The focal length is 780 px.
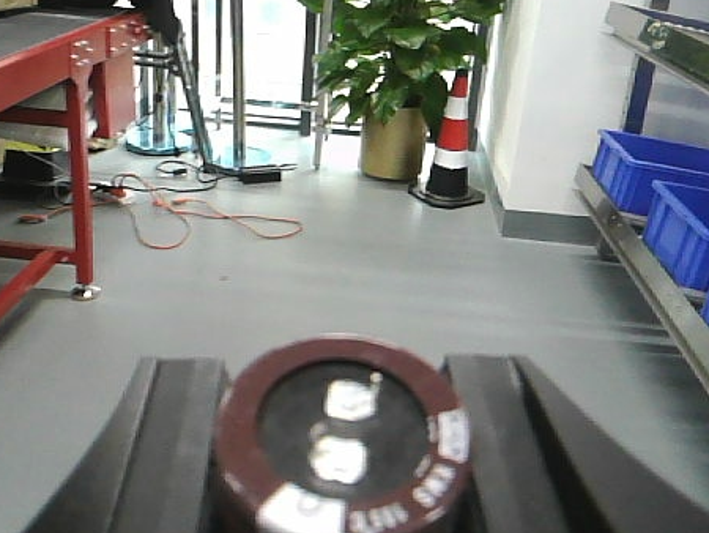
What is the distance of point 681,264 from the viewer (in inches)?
72.69

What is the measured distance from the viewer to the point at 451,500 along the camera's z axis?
8.5cm

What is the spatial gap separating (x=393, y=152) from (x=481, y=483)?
3.120 metres

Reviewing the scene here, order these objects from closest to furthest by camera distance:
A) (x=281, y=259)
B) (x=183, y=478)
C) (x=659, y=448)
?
(x=183, y=478) < (x=659, y=448) < (x=281, y=259)

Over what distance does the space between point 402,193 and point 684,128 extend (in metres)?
1.058

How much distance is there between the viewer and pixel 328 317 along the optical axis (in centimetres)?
225.1

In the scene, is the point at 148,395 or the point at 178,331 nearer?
the point at 148,395

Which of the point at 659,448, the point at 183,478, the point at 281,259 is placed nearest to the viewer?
the point at 183,478

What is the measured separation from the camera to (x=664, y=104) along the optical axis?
2.549 metres

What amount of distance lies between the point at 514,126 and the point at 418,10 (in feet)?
1.980

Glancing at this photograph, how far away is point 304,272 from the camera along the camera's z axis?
2483 mm

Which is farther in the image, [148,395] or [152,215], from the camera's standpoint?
[152,215]

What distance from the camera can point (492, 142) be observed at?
3.117 m

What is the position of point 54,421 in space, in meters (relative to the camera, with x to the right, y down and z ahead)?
(-0.669, 0.345, 1.773)

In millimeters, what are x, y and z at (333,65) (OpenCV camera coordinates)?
(-82, -792, 3022)

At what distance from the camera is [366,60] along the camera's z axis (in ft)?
10.016

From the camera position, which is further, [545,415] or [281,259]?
[281,259]

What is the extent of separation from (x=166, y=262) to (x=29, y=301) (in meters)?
0.433

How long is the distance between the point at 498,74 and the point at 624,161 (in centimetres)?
104.8

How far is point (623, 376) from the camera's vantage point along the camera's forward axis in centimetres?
209.7

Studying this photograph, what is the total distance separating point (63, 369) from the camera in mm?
1947

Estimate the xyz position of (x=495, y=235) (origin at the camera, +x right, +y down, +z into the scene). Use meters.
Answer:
(0.508, -0.113, 2.831)

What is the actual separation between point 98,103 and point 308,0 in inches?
48.64
